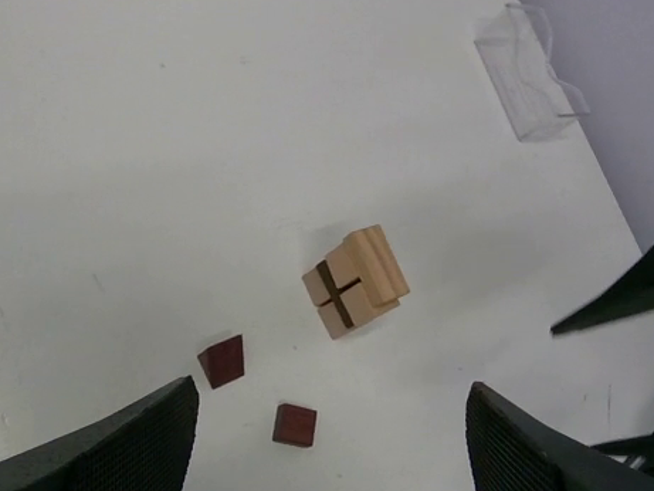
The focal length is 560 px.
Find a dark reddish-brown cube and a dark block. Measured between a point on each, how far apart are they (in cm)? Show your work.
Dark reddish-brown cube: pixel (224, 358), depth ≈ 41.7 cm
Dark block: pixel (297, 422), depth ≈ 43.8 cm
Offset in the image plane ≈ 7.3 cm
Depth offset = 43.8 − 41.7 = 2.1 cm
Distance = √(offset in the image plane² + depth offset²) = √(7.3² + 2.1²) = 7.6 cm
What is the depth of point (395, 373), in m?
0.518
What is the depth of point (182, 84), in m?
0.481
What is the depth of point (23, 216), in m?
0.384
